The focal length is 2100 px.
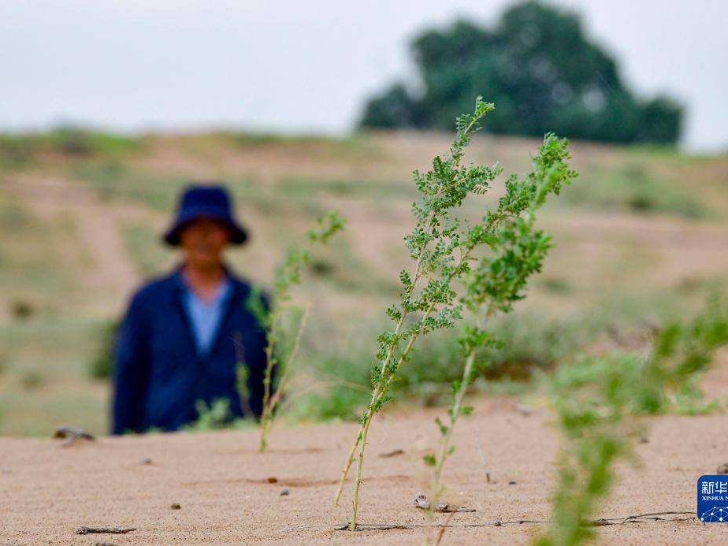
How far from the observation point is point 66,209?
52.6 m

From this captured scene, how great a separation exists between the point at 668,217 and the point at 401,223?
369 inches

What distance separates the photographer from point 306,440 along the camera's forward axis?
8.17 meters

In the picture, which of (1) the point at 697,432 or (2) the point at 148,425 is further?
(2) the point at 148,425

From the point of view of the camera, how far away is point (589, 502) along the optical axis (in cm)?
303

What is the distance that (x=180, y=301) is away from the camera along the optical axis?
12.6 m

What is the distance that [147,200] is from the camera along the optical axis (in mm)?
54877

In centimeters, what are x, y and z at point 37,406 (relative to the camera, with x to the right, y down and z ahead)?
(-357, 147, 2295)

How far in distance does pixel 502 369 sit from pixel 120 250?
3356 centimetres

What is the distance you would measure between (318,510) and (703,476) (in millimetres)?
982

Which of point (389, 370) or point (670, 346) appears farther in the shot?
point (389, 370)

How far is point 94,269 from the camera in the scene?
44440 mm

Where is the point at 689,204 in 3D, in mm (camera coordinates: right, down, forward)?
(9834, -2074, 63465)

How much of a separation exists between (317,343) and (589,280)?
86.5 feet

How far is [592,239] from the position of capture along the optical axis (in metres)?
52.7

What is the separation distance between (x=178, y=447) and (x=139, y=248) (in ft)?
129

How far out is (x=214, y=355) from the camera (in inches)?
483

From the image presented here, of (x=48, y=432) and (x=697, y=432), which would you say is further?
(x=48, y=432)

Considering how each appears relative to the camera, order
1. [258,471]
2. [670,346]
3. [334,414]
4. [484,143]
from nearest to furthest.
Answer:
[670,346] < [258,471] < [334,414] < [484,143]

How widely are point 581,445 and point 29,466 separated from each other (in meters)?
4.35

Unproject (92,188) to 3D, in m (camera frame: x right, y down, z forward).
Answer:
(-7.37, -2.29, 56.97)

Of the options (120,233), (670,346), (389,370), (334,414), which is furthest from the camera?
(120,233)

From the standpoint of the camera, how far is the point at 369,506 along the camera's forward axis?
5.46 meters
